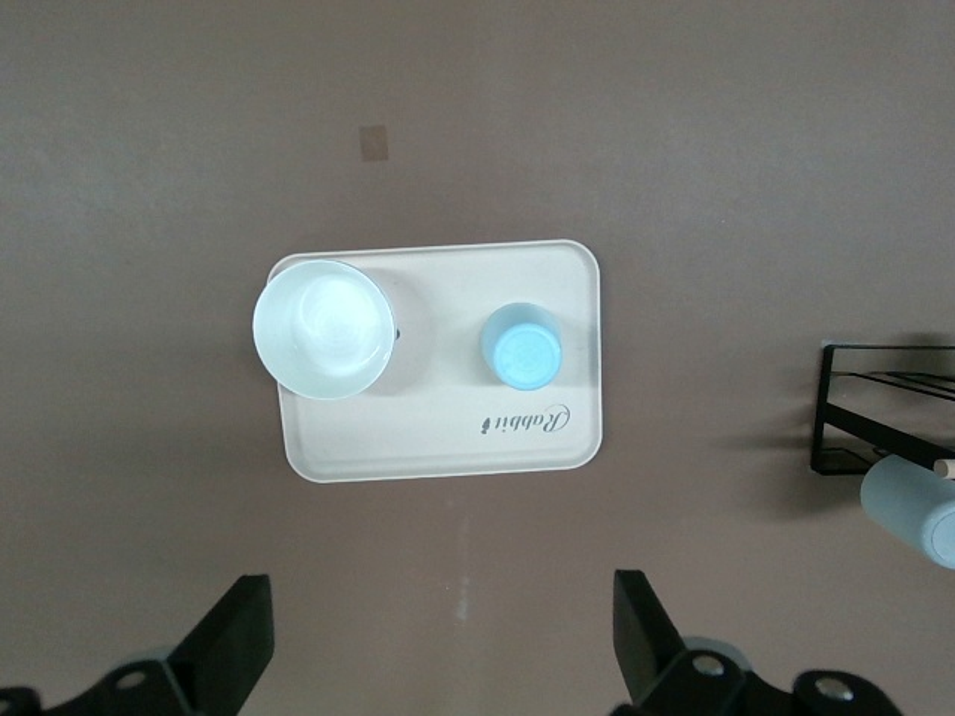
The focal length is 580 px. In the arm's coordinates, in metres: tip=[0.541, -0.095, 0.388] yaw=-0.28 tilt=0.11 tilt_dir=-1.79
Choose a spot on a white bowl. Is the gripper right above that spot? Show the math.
White bowl: at (323, 321)
Going straight down, the gripper lands at: (468, 347)
Gap right in the picture ≈ -0.131 m
Gap up in the picture ≈ 0.030 m
Picture right, in the arm's axes = (cos(yaw), sin(yaw)) = (cos(-0.28), sin(-0.28)) = (0.961, -0.276)
Picture up, in the arm's axes = (-sin(yaw), cos(yaw)) = (0.276, 0.961)
Move = gap right × picture right + gap up × picture up = -0.131 × (0.961, -0.276) + 0.030 × (0.276, 0.961) = (-0.118, 0.065) m
New position = tip + move = (0.541, -0.095) + (-0.118, 0.065) = (0.423, -0.030) m
Distance to move = √((-0.118)² + 0.065²) = 0.135 m
Lined up (within 0.02 m)? 0.135 ≥ 0.02, so no
